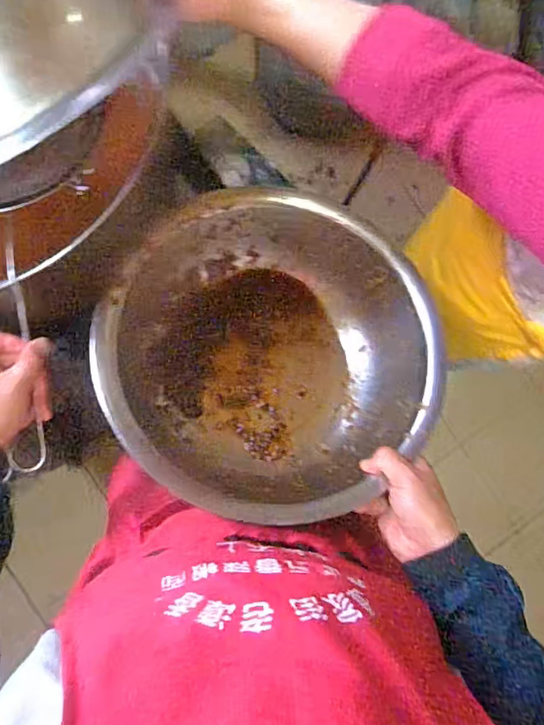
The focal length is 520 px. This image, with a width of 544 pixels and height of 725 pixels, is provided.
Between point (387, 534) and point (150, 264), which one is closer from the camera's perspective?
point (387, 534)

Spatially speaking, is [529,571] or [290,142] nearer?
[529,571]

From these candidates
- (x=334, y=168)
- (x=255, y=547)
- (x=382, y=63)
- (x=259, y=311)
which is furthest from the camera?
(x=334, y=168)

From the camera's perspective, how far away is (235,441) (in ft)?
1.841

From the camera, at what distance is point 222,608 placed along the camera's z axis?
309mm

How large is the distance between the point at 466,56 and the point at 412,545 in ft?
1.315

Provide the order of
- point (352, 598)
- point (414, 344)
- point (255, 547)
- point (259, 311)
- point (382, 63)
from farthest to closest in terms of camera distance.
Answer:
point (259, 311)
point (414, 344)
point (382, 63)
point (255, 547)
point (352, 598)

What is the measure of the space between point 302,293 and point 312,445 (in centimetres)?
17.8

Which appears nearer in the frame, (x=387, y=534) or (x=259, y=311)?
(x=387, y=534)

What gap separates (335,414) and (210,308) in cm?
18.7

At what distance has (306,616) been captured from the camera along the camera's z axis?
29.8cm

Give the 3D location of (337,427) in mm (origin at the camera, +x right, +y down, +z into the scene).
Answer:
(73, 73, 580)

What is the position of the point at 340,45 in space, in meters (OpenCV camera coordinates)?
(0.059, -0.270, 0.441)

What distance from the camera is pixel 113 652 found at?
0.920 feet

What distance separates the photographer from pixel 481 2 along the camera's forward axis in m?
1.190

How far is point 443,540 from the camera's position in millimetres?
438

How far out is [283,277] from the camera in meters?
0.606

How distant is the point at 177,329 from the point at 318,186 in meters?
1.050

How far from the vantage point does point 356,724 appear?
22.9 cm

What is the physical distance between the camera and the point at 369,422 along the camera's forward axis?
1.867ft

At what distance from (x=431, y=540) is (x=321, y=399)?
0.661ft

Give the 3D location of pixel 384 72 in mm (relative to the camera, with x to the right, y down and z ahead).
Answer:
(94, -242, 431)

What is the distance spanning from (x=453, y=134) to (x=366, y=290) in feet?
0.677
